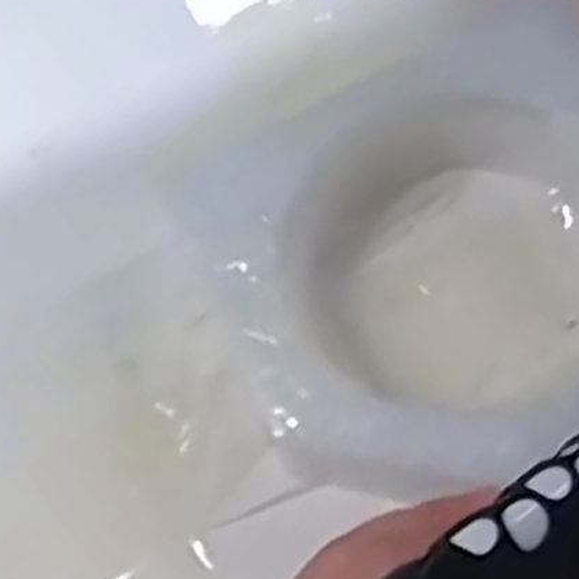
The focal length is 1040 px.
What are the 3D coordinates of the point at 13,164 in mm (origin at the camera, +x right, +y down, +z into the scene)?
(-102, -47, 390)

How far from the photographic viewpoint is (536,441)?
27.6 centimetres

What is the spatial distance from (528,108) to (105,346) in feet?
0.514

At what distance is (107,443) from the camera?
0.335 m

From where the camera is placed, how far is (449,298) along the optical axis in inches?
13.27

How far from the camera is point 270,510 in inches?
12.22

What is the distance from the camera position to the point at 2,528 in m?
0.332

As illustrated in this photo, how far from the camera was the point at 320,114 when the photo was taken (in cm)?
32.9

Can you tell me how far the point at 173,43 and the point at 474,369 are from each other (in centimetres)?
18.2

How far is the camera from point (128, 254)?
36.0cm

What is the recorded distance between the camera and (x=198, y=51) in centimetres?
40.5

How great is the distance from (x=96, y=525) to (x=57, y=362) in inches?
2.25

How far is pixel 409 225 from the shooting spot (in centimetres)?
35.0

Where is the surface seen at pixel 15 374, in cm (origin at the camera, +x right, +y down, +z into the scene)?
(-8.9, 2.7, 35.5)

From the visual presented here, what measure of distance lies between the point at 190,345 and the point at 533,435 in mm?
114

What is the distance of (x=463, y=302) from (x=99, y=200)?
13.4cm

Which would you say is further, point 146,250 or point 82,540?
point 146,250

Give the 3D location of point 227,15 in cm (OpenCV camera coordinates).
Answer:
(-2.5, -11.0, 41.3)

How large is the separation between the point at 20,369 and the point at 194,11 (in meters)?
0.158
